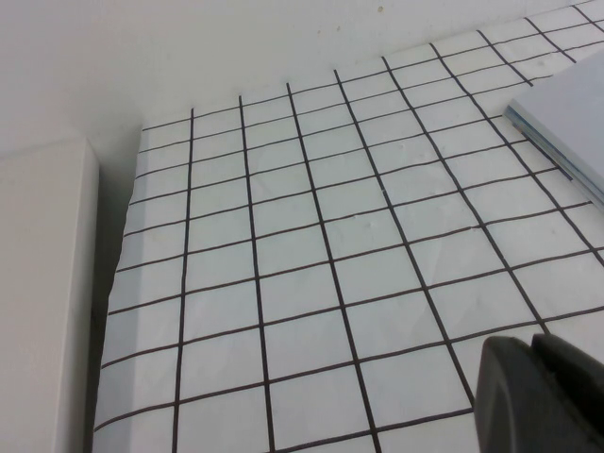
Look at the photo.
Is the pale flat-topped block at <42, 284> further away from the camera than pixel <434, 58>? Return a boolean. False
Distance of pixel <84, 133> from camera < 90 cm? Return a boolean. True
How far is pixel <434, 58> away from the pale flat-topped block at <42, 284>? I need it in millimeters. 400 mm.
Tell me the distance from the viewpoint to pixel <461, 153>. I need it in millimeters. 429 mm.
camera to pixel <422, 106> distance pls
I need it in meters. 0.491 m.
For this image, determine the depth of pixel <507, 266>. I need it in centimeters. 33.7 cm.
